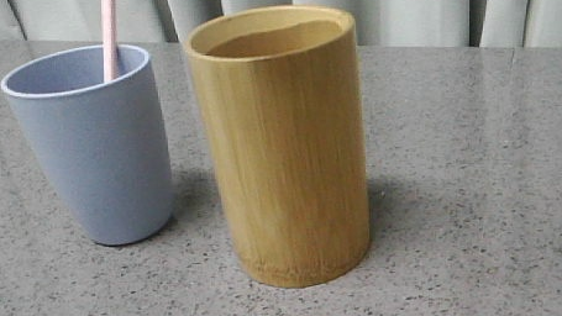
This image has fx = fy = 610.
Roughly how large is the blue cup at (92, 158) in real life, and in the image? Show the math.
True size ≈ 11.9 cm
Edges: (71, 49), (110, 245)
Apparent size = √((110 - 71)² + (245 - 49)²) = 200 px
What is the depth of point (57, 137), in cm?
31.7
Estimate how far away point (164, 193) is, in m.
0.376
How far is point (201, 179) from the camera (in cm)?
43.5
